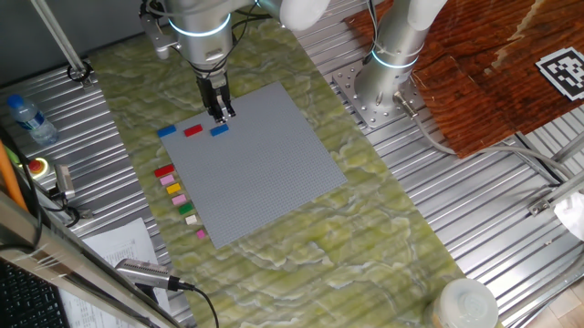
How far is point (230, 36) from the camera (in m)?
0.740
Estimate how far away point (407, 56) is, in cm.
105.0
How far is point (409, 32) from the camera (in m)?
0.975
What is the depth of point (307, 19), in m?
0.650
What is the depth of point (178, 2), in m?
0.625
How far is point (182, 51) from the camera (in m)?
0.737
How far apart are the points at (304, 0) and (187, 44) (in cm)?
21.7
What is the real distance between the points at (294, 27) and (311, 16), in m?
0.032
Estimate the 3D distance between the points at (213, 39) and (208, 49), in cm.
2.0
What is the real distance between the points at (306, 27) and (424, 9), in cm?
37.0
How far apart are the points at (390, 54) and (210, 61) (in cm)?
50.6
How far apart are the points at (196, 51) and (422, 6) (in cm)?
49.3
